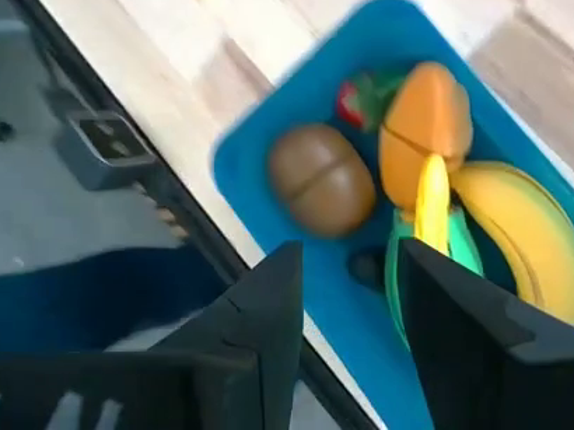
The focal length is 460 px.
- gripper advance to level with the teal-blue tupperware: 134 mm.
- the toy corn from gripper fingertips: 106 mm.
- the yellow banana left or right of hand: Right.
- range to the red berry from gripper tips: 134 mm.
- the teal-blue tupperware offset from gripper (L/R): Left: 29 mm.
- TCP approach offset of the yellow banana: 92 mm.
